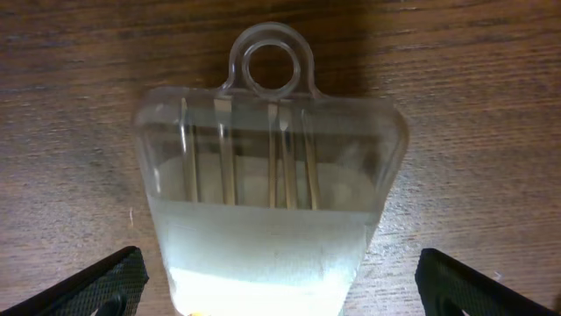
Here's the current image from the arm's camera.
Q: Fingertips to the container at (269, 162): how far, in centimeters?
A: around 4.1 centimeters
